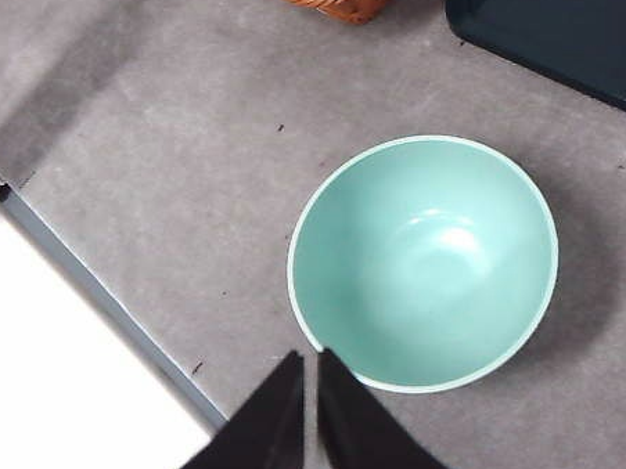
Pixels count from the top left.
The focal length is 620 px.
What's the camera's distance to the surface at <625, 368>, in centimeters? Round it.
about 28 cm
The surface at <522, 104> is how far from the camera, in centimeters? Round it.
about 34 cm
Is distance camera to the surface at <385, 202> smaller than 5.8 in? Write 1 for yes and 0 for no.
0
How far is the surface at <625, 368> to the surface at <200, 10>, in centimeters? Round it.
about 37 cm
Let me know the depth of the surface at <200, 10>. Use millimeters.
about 471 mm
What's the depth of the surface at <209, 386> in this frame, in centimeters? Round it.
about 35 cm
